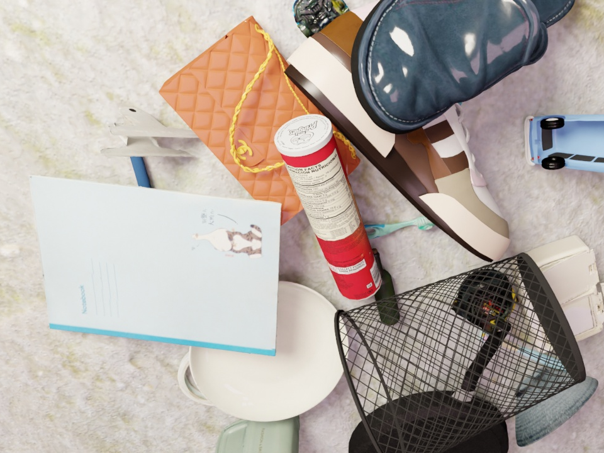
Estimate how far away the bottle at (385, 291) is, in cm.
68.3
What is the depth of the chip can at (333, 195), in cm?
57.4
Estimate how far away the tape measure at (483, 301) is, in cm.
70.6
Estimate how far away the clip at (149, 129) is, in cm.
53.9
